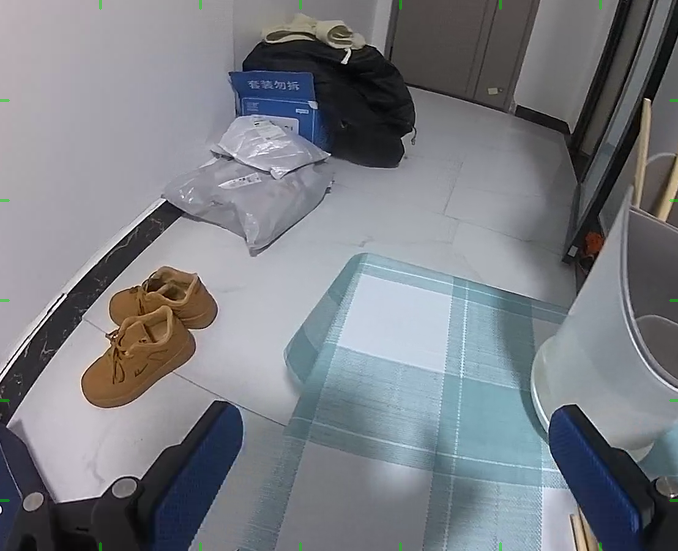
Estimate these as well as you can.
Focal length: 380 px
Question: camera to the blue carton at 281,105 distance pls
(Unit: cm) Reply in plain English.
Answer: Looks like 109.0 cm.

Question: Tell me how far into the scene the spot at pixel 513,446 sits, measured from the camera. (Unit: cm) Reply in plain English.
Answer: Maybe 20.0 cm.

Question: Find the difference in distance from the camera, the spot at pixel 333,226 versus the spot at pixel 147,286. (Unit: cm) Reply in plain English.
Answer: Something like 32.1 cm.

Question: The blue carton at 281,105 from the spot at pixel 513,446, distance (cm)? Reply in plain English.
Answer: My estimate is 113.4 cm.

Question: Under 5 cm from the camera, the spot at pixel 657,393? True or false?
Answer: False

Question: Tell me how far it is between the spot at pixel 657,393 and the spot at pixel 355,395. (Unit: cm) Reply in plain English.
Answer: Straight line: 17.3 cm.

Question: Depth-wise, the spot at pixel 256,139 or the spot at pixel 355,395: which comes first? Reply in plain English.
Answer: The spot at pixel 355,395.

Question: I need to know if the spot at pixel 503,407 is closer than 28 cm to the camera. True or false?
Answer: True

